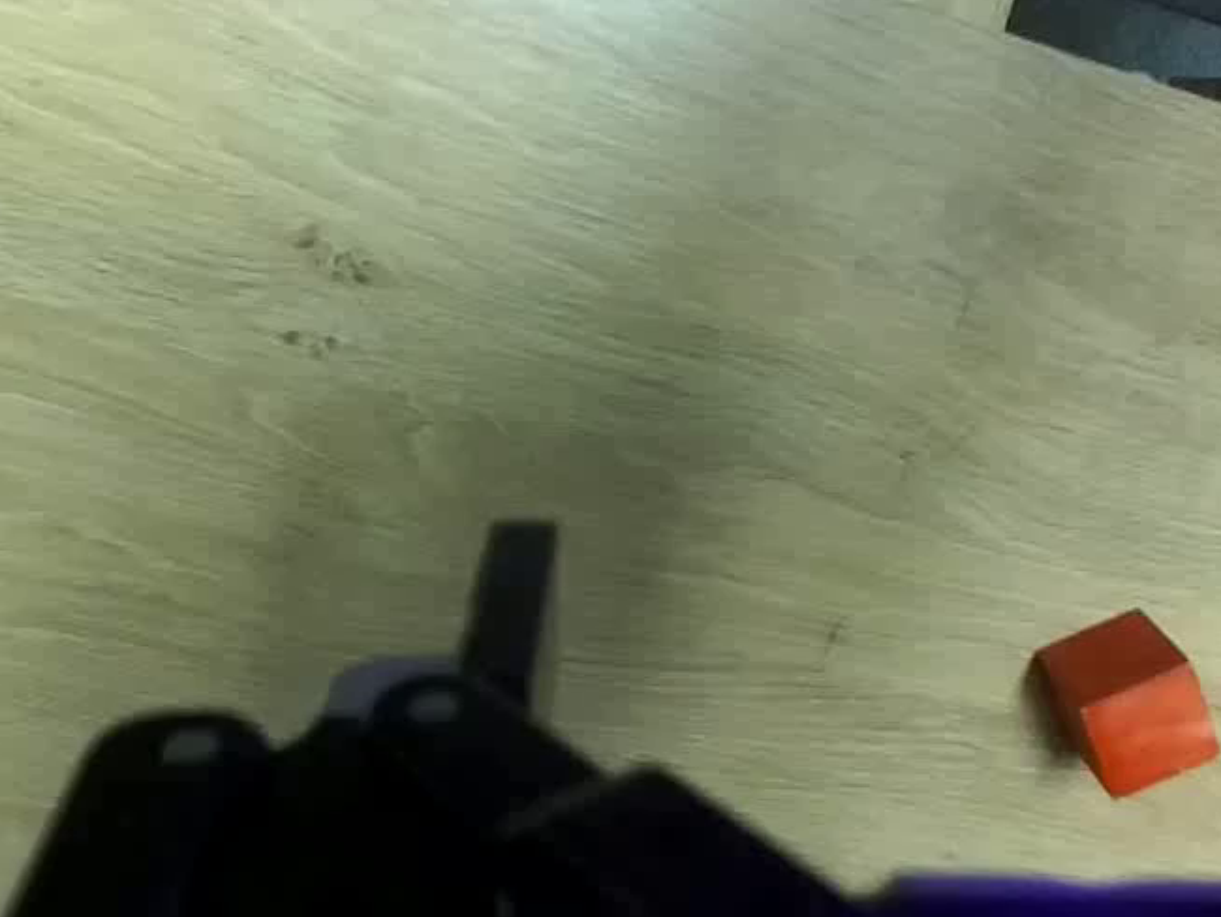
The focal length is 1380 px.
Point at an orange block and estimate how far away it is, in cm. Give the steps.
Position in the image: (1128, 701)
Endpoints: (1090, 625), (1158, 784)
Apparent span = √((1158 − 1090)² + (784 − 625)²) = 173 px
Actual span ≈ 5.7 cm
Distance = focal length × actual span / apparent span = 1380 × 5.7 / 173 = 45.5 cm
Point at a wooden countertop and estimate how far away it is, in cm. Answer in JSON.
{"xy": [32, 305], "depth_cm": 40.8}
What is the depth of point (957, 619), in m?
0.47
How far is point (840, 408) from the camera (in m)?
0.45
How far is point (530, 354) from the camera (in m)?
0.43
